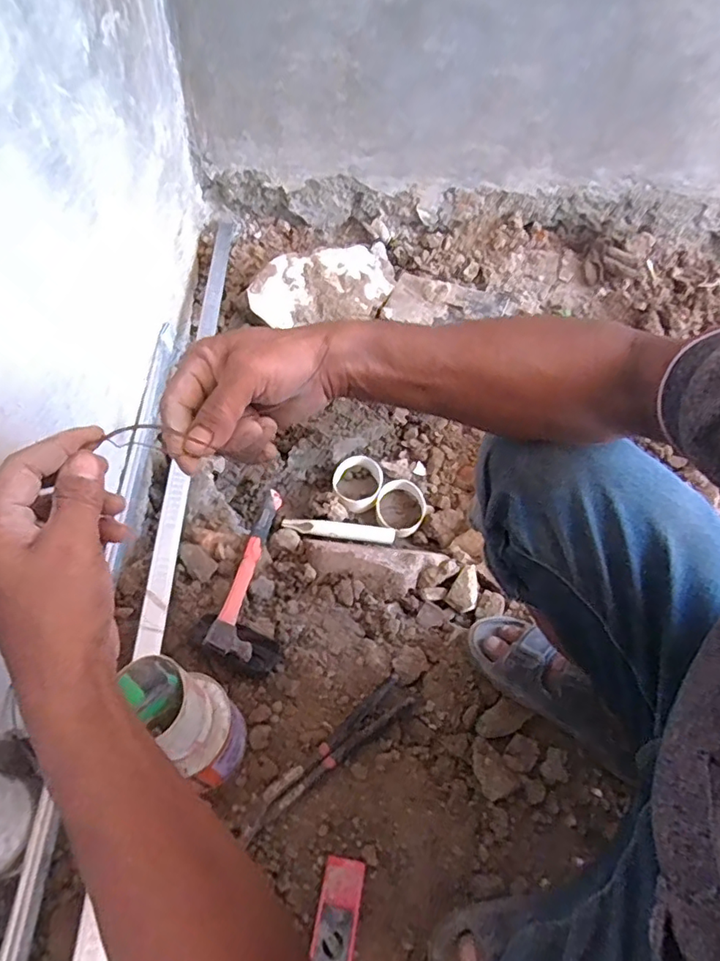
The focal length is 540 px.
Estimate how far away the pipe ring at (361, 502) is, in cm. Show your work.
Edge pixels: (357, 455), (357, 513)
Real size ~ 10.0 cm
Size in the image = 513 - 455 = 58 px
Depth = focal length * real size / size in the image = 540 * 10.0 / 58 = 93.1 cm
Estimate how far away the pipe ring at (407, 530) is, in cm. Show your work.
Edge pixels: (401, 479), (401, 538)
Real size ~ 10.1 cm
Size in the image = 538 - 479 = 59 px
Depth = focal length * real size / size in the image = 540 * 10.1 / 59 = 92.4 cm
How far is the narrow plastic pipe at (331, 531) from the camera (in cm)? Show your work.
Edge pixels: (280, 525), (396, 536)
Real size ~ 18.9 cm
Size in the image = sqrt((396 - 280)**2 + (536 - 525)**2) = 117 px
Depth = focal length * real size / size in the image = 540 * 18.9 / 117 = 87.2 cm
